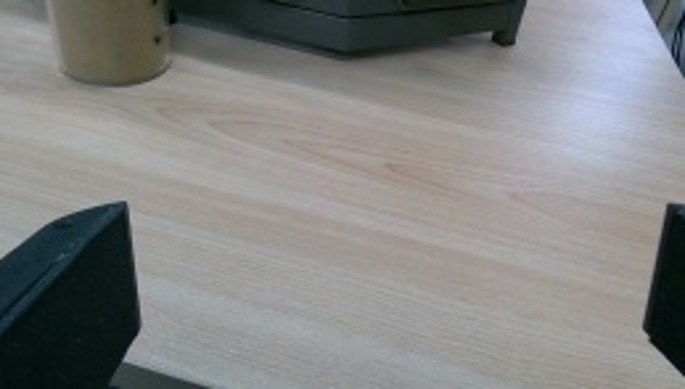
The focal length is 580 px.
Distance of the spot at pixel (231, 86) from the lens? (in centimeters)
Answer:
Around 33.8 cm
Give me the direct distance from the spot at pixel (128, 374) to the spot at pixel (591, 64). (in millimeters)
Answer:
Around 383 mm
